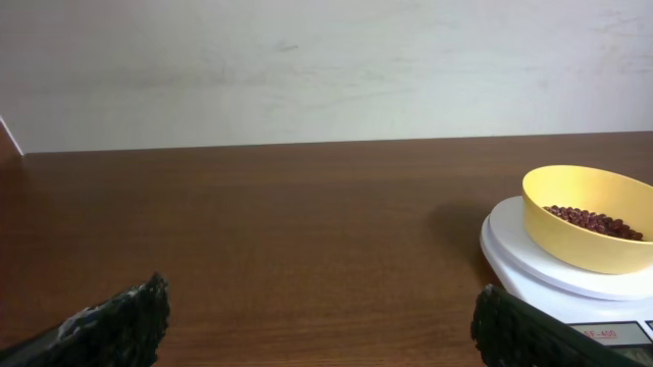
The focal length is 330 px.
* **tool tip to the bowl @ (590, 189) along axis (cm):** 22.6
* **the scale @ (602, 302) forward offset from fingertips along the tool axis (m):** 0.126
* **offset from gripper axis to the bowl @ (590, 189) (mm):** 266 to the right, 78 down
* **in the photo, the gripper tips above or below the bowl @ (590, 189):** below
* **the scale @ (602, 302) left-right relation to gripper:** right
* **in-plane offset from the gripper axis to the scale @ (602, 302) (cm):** 22.3 to the right, 13.0 down
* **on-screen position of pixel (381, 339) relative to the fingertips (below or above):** below
